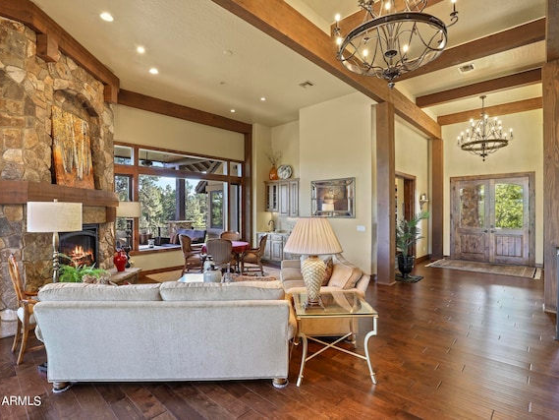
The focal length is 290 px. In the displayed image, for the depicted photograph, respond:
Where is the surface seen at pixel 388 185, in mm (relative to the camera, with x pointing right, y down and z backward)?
(2079, -467, -5575)

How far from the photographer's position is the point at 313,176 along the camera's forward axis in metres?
6.77

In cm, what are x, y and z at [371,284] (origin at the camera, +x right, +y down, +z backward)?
(178, 143, -563)

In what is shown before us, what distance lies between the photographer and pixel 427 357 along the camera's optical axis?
2844 mm

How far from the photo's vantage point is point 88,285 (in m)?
2.37

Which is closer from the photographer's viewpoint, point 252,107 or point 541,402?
point 541,402

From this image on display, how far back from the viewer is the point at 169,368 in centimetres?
232

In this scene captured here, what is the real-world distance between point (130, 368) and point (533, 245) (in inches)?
353

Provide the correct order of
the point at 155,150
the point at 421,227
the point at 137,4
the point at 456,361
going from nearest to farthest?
the point at 456,361 < the point at 137,4 < the point at 155,150 < the point at 421,227

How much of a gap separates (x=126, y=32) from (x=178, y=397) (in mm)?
4431

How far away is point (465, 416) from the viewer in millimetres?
2034

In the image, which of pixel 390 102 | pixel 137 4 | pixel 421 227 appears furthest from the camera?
pixel 421 227

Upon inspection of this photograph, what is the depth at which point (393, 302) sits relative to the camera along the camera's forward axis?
14.9 ft

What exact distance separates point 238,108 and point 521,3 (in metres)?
5.36

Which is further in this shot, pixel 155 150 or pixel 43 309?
pixel 155 150

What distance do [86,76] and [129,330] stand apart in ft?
14.3

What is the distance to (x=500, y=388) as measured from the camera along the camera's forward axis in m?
2.35

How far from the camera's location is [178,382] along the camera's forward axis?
245cm

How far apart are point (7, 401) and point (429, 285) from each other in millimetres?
5879

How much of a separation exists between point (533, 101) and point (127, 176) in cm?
960

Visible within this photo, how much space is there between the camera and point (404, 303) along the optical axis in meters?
4.49

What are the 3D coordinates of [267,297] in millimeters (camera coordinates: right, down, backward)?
(-92, 690, -2328)

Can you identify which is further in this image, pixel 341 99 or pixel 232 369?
pixel 341 99
